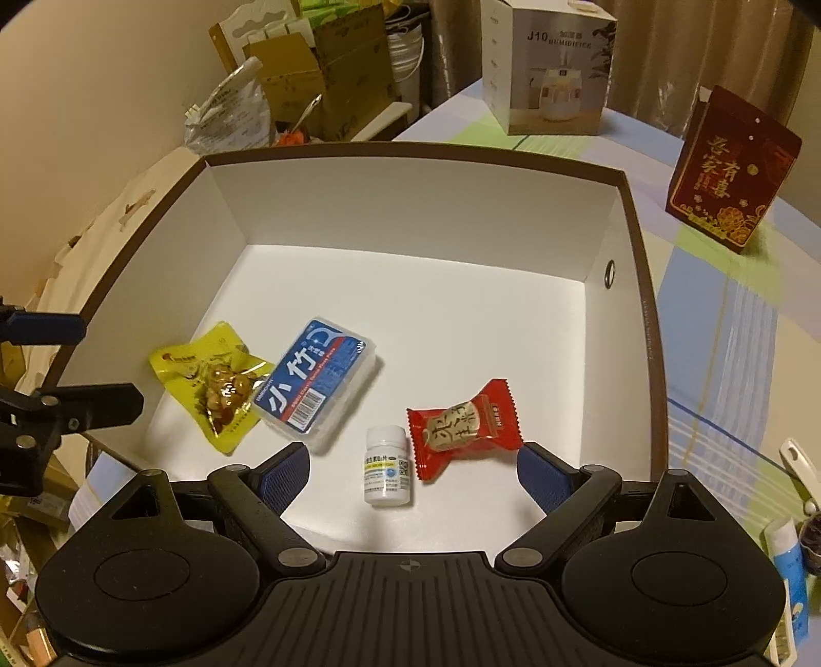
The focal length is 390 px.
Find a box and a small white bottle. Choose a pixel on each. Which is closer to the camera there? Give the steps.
Box: pixel (545, 52), depth ≈ 31.0 cm
Small white bottle: pixel (386, 452), depth ≈ 22.9 cm
Depths: 22.9 < 31.0
Closer to the camera: small white bottle
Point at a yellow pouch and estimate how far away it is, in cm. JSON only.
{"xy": [212, 373], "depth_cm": 27.0}
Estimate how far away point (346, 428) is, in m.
0.263
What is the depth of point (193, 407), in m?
0.258
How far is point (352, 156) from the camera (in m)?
0.249
